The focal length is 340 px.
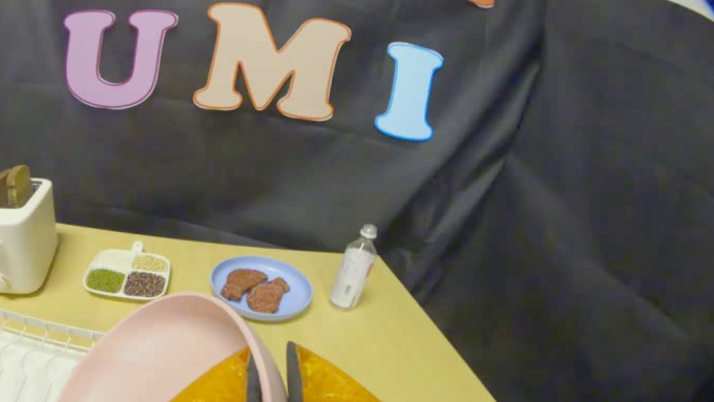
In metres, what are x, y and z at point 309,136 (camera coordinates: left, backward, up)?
(0.117, -0.861, 0.189)

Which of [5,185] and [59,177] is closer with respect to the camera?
[5,185]

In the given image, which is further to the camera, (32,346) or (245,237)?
(245,237)

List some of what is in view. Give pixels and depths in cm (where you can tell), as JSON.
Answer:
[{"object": "white toaster", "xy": [12, 246], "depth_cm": 32.1}, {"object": "small clear bottle", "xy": [354, 269]}, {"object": "pink plate", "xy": [146, 380]}]

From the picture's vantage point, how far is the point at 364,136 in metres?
0.915

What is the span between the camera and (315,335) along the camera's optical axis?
569 millimetres

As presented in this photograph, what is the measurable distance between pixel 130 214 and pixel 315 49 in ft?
2.287

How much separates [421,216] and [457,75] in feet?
1.670

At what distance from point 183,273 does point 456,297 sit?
91.8cm

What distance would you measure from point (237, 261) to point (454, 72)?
2.791 feet

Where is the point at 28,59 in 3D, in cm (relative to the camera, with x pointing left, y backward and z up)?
(80.6, -50.3, 45.7)

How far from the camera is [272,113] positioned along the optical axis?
80.8 cm

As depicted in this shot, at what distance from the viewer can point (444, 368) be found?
57.6 centimetres

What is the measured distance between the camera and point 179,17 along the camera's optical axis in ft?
2.087

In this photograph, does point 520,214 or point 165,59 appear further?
point 520,214

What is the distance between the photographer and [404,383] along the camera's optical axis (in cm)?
51.2

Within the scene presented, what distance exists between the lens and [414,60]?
34.68 inches

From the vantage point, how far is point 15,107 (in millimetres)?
532
